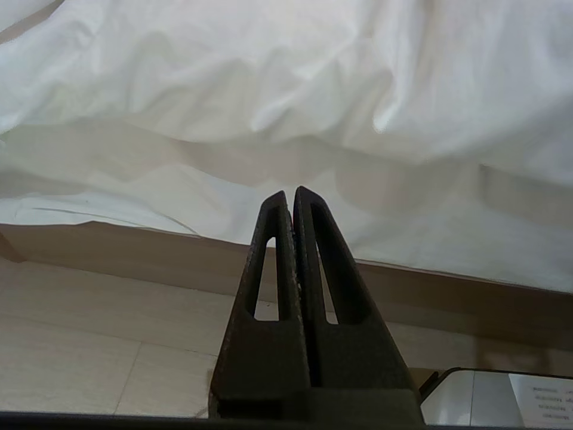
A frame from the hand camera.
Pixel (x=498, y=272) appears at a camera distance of 48.1cm.
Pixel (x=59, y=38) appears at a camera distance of 33.1cm.
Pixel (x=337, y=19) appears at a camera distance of 30.4cm.
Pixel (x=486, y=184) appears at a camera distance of 40.0cm.
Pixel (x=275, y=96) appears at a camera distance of 33.2cm.
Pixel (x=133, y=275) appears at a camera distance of 77.0cm.
